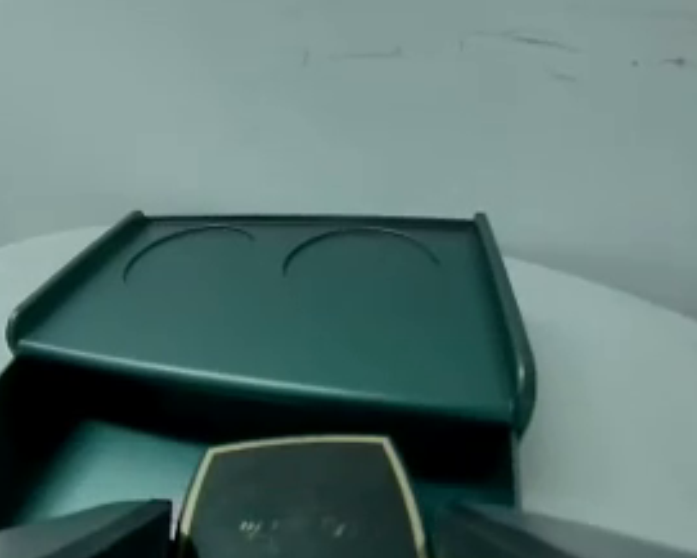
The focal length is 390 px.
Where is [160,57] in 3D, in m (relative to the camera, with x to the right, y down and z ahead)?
(-0.191, -0.240, 0.357)

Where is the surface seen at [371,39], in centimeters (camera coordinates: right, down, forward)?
(2.2, -19.4, 29.5)

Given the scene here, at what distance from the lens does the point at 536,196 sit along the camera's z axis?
1.036ft

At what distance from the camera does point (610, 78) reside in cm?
25.0

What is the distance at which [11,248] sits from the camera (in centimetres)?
42.3

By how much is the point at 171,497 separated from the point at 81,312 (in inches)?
4.27

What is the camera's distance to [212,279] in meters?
0.20

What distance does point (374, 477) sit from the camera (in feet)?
0.30

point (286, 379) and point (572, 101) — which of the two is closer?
point (286, 379)

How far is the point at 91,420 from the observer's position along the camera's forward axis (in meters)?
0.19

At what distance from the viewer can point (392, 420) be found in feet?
0.44

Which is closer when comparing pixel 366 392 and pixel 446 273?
pixel 366 392

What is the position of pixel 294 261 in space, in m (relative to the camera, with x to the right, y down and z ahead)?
(-0.030, -0.010, 0.213)

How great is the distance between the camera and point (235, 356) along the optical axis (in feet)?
0.50

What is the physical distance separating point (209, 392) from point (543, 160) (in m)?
0.30

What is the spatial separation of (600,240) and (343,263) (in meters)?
0.24

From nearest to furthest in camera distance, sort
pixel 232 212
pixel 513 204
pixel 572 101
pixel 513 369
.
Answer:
pixel 513 369 < pixel 572 101 < pixel 513 204 < pixel 232 212

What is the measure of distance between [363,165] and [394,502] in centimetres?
31.2

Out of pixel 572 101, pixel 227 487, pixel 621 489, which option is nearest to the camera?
pixel 227 487

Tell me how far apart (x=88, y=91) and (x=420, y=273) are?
1.573 ft

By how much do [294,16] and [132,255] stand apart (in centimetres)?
24.3

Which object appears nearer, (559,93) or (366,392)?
(366,392)

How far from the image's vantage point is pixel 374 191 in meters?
0.36
